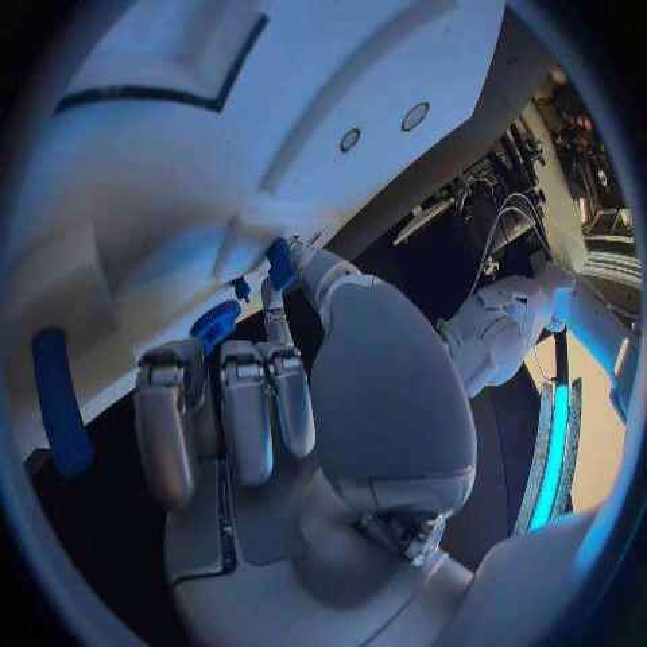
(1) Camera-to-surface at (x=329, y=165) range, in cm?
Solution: 8.8
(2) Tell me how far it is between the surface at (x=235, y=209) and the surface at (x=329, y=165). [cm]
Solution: 5.5
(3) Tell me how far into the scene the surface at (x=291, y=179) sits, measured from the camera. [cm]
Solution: 8.2
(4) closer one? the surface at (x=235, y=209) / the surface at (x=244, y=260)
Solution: surface at (x=235, y=209)
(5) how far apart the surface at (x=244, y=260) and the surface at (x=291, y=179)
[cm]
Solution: 6.1
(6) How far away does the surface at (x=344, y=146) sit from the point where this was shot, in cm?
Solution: 7.9
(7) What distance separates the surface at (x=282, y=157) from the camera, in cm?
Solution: 6.9
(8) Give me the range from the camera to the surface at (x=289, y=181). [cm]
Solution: 8.1
